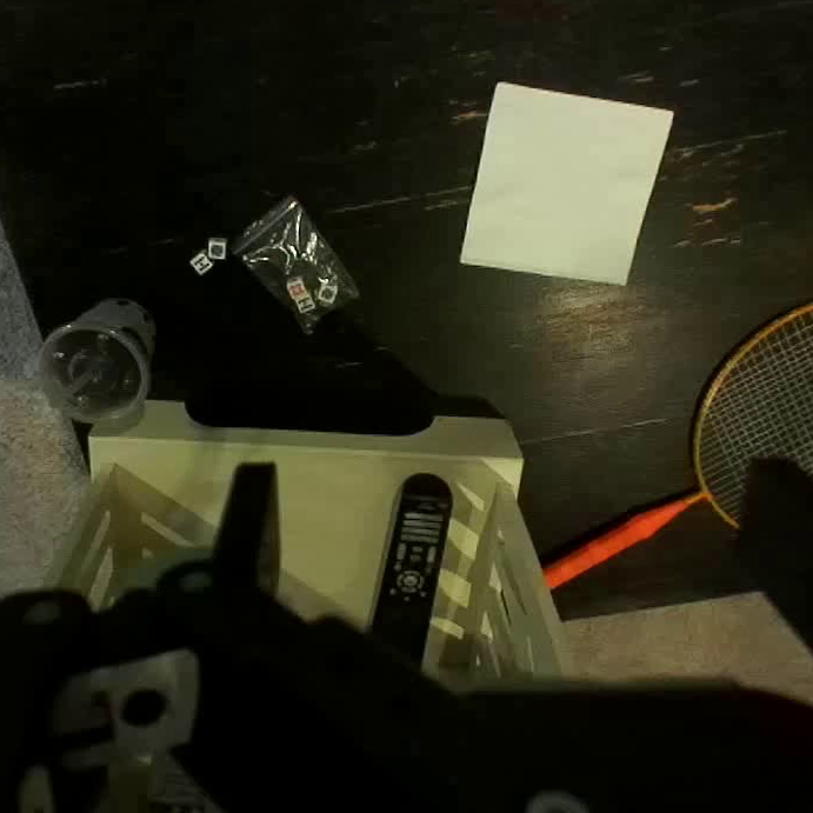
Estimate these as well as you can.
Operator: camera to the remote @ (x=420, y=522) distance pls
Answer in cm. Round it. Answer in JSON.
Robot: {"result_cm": 82}
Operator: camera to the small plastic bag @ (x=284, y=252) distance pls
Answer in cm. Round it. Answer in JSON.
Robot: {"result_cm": 83}
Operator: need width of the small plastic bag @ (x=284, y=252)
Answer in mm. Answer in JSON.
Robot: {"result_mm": 73}
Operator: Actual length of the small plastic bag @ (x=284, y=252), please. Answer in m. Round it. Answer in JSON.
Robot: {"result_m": 0.11}
